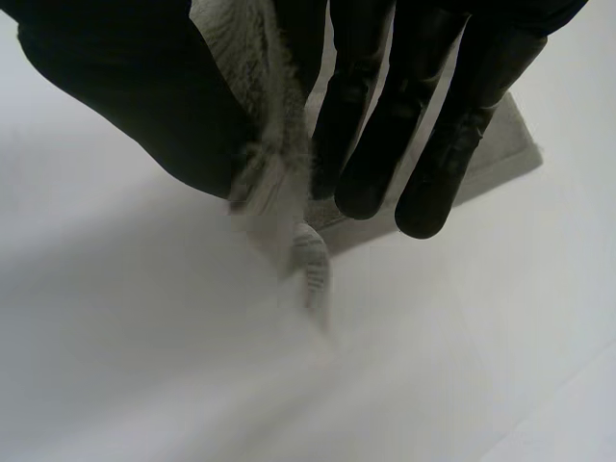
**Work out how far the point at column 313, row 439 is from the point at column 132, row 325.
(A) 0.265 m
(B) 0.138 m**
B

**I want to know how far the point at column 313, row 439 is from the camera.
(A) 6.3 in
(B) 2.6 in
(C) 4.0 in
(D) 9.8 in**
D

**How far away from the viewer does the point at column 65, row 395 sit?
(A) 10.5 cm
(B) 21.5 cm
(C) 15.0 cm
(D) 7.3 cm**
B

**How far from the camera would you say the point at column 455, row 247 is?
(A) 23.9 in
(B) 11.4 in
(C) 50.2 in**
B

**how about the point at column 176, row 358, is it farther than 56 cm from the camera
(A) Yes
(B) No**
B

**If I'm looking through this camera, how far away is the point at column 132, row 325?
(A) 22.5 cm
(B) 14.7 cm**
A

